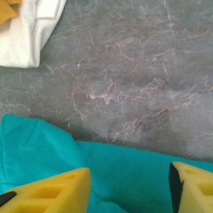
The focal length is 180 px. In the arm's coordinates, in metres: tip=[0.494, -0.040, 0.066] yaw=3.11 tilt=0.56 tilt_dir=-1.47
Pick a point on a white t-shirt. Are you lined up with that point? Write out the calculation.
White t-shirt: pixel (18, 40)
Spot straight below the gripper: (133, 160)
Offset right in the image: about -0.095 m
Offset up in the image: about 0.098 m
Image right, in the arm's axes = (cos(yaw), sin(yaw)) = (cos(3.11), sin(3.11)) = (-1.000, 0.032)
Image up, in the arm's axes = (-sin(yaw), cos(yaw)) = (-0.032, -1.000)
Move = offset right * image right + offset up * image up = -0.095 * (-1.000, 0.032) + 0.098 * (-0.032, -1.000) = (0.092, -0.101) m
Target = tip + move = (0.494, -0.040) + (0.092, -0.101) = (0.586, -0.141) m
Length of the move = sqrt(0.092^2 + (-0.101)^2) = 0.137 m
Lined up (within 0.02 m)? 0.137 >= 0.02, so no
